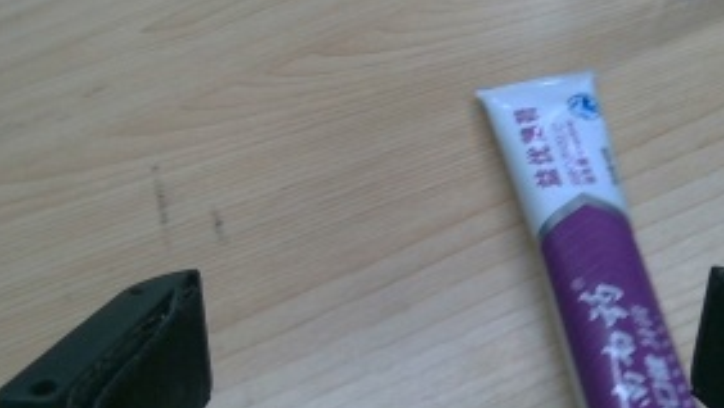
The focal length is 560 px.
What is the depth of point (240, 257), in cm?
21.2
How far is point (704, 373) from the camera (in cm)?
9.4
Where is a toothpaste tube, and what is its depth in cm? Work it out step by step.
Position in the image: (602, 327)
Endpoints: (568, 345), (661, 315)
Size in pixels = √((661 - 568)² + (345 - 315)²) = 98 px
Real size ≈ 2.8 cm
Distance = focal length · real size / size in pixels = 560 · 2.8 / 98 = 16.0 cm
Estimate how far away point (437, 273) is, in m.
0.199
